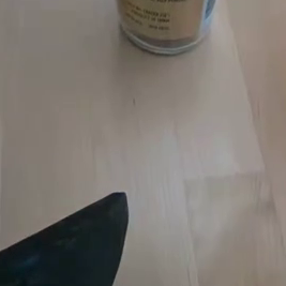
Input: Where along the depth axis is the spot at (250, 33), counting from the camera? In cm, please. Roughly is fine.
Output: 22
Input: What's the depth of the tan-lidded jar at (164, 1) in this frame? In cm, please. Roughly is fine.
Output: 18
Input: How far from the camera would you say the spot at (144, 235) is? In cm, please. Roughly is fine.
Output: 18
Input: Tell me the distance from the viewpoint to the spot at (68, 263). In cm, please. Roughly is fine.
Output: 8
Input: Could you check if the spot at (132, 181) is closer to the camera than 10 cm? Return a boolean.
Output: False
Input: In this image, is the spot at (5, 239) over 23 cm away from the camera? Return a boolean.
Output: False
